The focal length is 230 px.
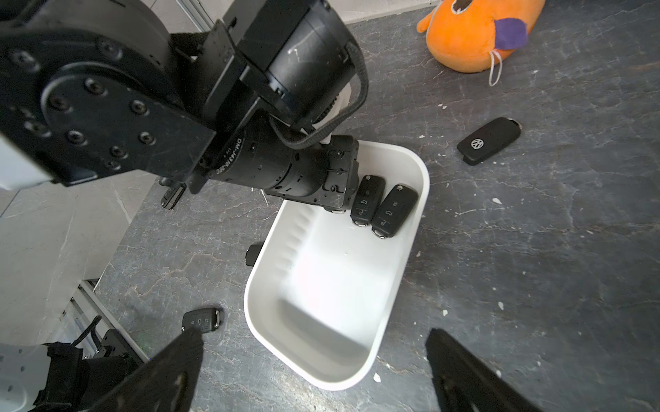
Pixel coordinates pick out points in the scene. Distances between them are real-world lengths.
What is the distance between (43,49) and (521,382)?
1.165 feet

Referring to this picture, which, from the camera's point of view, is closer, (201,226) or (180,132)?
(180,132)

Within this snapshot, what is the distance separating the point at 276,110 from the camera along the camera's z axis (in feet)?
0.439

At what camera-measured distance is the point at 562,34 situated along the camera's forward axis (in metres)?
0.298

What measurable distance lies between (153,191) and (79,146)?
1.942ft

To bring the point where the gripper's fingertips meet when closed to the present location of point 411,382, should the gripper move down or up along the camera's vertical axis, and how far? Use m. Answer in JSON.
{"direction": "down", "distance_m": 0.117}

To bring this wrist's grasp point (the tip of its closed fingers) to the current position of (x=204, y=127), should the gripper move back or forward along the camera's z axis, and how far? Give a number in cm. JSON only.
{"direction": "forward", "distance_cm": 1.8}

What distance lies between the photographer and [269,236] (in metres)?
0.293

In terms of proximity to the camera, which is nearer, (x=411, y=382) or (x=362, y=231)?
(x=411, y=382)

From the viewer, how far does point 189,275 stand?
1.390 ft

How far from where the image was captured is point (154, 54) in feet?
0.326

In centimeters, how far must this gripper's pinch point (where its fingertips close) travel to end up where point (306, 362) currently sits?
16.6

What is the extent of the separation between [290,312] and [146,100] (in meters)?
0.279

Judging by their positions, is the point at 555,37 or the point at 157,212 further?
the point at 157,212

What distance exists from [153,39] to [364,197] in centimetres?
25.4

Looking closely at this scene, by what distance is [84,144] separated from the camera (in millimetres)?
92

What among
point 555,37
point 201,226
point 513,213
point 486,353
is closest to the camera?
point 486,353

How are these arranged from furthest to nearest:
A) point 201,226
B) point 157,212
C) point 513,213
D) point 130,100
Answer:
point 157,212 → point 201,226 → point 513,213 → point 130,100

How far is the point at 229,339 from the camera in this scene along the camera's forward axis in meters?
0.340

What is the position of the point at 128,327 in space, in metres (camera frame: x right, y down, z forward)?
(-0.360, 0.216, 0.440)

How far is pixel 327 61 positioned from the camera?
121 millimetres

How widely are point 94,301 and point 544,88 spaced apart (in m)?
0.882

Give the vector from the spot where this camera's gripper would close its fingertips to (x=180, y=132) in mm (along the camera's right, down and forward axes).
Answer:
(-64, -83, 13)

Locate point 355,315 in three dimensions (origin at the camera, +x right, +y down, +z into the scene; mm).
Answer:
(46, 122, 276)

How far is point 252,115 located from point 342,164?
105 millimetres

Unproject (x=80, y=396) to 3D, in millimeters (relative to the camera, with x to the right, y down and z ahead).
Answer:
(-332, 249, 323)

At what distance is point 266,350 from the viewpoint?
31.0 cm
